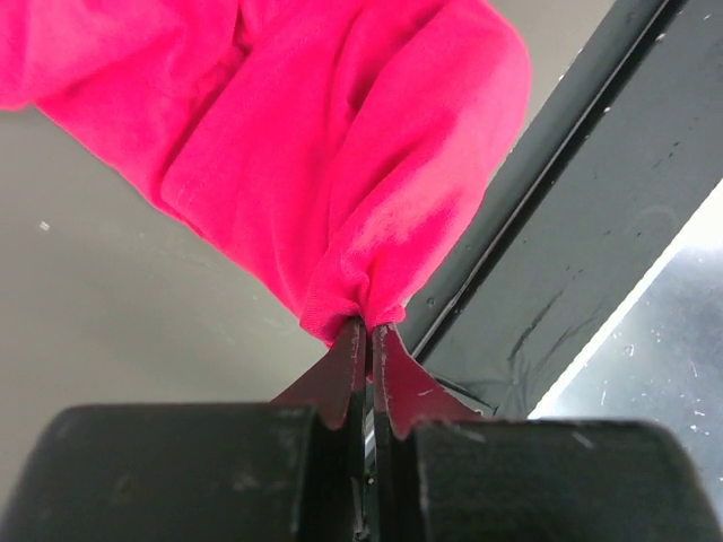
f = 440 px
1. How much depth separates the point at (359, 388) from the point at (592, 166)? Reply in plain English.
The front-to-back separation from the point at (359, 388) back to the point at (592, 166) is 22.0 centimeters.
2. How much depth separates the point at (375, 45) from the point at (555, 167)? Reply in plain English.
The front-to-back separation from the point at (375, 45) back to the point at (555, 167) is 9.5 centimeters.
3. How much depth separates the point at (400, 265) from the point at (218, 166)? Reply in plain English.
The front-to-back separation from the point at (400, 265) back to the point at (218, 166) is 8.8 centimeters.
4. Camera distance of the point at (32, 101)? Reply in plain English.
From the lens, the point at (32, 101) is about 22.1 centimeters away.
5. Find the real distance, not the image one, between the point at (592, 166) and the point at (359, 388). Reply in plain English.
distance from the point at (592, 166) to the point at (359, 388) is roughly 28.9 centimeters
